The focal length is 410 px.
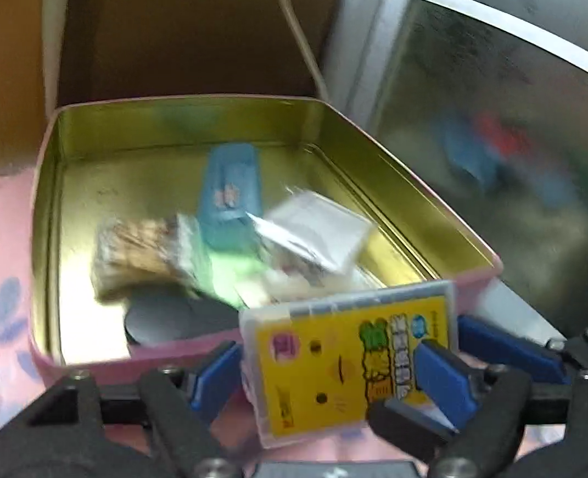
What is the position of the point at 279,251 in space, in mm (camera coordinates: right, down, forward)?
(-10, 8, 280)

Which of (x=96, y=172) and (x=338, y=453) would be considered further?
(x=96, y=172)

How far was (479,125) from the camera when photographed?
48.5cm

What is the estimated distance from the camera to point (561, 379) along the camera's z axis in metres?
0.13

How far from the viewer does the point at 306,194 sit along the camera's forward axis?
1.164ft

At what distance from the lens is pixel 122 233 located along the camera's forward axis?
27.7cm

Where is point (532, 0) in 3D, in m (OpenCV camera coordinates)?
(0.277, -0.293, 0.368)

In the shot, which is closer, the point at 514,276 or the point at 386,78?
the point at 514,276

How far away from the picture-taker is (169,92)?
45.4 centimetres

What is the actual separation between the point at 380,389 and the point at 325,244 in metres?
0.16

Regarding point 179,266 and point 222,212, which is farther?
point 222,212

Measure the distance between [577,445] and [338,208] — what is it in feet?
0.98

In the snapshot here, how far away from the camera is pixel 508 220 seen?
492 millimetres

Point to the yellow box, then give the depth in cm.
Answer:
[347, 358], 13.8 cm

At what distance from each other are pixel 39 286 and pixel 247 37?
1.288 feet

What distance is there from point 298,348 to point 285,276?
0.460ft

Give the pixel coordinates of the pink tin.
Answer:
(51, 226)

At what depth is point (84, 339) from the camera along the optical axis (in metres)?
0.23

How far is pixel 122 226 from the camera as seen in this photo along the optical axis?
0.927ft
